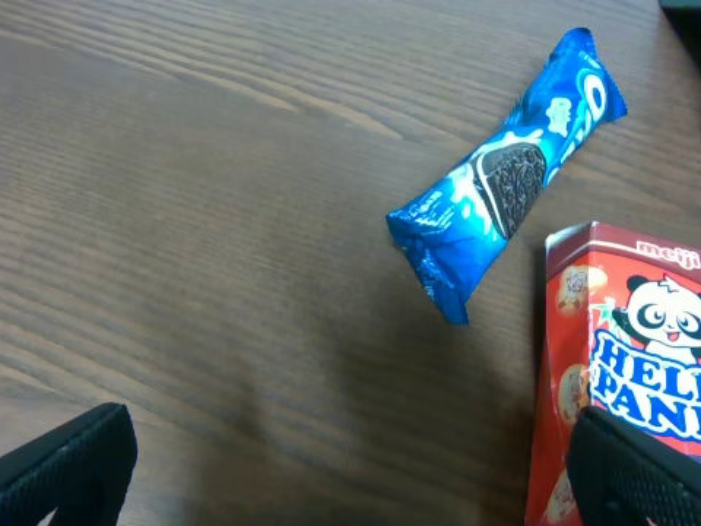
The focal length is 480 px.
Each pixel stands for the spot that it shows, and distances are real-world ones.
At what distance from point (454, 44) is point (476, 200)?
0.601 feet

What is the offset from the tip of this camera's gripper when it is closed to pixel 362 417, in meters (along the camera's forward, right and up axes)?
(0.088, 0.006, -0.026)

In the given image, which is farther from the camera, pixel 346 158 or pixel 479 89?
pixel 479 89

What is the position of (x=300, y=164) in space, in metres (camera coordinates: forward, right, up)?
(0.250, -0.026, 0.052)

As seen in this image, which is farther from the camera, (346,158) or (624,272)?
(346,158)

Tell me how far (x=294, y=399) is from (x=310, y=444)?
0.059 ft

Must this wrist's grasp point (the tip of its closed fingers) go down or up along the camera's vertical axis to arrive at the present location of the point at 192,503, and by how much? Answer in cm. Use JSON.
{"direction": "down", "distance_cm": 4.9}

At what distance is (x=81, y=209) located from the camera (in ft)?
0.726

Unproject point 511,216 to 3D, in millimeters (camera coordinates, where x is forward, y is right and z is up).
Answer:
(197, 67, 19)

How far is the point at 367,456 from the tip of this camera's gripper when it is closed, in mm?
89

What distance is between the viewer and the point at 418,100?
287 millimetres

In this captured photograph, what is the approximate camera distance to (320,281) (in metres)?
0.213

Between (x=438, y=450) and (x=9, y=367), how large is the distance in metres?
0.167

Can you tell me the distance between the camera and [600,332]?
0.529 ft

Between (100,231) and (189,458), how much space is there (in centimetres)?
11.2

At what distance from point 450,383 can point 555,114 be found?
0.443 ft

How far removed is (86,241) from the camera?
0.212 m

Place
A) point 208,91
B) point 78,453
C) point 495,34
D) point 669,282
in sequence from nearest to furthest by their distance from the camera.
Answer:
point 78,453 < point 669,282 < point 208,91 < point 495,34

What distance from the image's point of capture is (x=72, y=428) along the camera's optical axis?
0.079 meters

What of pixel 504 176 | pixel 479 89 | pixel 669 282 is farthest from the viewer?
pixel 479 89

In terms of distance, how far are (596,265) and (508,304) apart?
0.157 feet

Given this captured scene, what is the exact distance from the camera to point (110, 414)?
8.7 centimetres

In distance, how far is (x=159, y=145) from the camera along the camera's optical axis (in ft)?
0.812

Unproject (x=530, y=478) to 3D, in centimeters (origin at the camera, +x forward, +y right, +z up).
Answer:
(17.5, 6.7, -8.0)

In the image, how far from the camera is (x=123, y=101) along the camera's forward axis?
0.262m

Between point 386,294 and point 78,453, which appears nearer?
point 78,453

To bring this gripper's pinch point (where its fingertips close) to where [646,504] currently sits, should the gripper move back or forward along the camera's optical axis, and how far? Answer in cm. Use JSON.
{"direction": "back", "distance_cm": 2.3}
